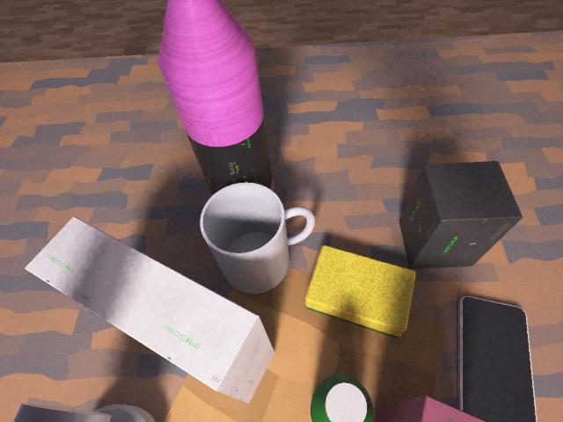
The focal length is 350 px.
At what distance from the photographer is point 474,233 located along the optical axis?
36.1 cm

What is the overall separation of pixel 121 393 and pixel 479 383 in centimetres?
38.3

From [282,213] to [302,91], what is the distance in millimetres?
342

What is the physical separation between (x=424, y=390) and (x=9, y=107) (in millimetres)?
811

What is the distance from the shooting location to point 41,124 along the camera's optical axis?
2.044 ft

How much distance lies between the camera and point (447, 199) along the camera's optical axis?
1.147 ft

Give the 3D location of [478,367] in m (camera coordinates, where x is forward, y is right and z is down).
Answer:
(0.371, 0.208, 0.166)

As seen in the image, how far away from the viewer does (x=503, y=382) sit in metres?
0.36

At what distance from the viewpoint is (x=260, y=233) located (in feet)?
1.56

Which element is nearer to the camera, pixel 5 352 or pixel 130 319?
pixel 130 319

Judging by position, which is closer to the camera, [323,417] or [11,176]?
[323,417]

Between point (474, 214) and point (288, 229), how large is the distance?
22.9 cm

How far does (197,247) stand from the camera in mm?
476

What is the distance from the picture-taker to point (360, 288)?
39.6 centimetres

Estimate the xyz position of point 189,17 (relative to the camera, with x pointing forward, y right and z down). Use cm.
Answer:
(27.0, -7.1, -14.9)

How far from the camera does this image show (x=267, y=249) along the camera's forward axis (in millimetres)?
348

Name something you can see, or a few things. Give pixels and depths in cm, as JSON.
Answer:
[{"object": "sponge", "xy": [361, 291], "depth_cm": 39.5}, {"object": "mug", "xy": [250, 229], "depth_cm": 47.1}, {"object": "box", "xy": [456, 214], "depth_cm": 34.0}]

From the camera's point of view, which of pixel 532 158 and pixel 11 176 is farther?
pixel 11 176
